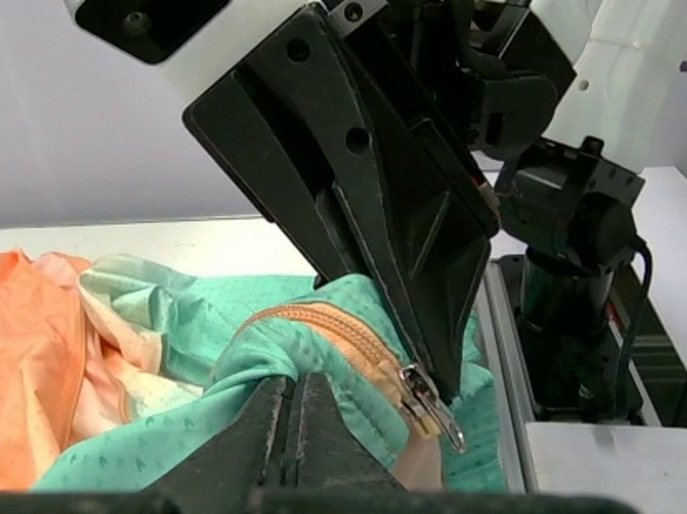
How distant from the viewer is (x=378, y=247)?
189 millimetres

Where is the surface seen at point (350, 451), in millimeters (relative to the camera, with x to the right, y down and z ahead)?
(1, 29, 95)

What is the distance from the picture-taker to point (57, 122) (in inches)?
29.51

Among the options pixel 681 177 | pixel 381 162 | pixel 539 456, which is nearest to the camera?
pixel 381 162

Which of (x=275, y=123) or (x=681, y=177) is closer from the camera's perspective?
(x=275, y=123)

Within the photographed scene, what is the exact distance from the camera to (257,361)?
0.140 m

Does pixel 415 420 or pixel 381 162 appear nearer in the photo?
pixel 415 420

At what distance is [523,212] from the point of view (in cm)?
43.4

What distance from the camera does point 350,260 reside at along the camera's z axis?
7.77 inches

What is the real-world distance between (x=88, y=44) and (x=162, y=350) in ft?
1.303

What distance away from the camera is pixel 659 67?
1.330 feet

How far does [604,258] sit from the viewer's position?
1.375 feet

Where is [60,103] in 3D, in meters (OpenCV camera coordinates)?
(-0.318, -0.171, 0.738)

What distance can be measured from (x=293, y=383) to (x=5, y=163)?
2.521ft

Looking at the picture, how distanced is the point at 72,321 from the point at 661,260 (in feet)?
1.656

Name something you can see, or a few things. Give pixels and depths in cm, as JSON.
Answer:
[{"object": "metal zipper slider", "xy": [426, 401], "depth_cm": 17.3}]

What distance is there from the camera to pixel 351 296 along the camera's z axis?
0.178 m

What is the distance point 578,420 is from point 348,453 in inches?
14.79
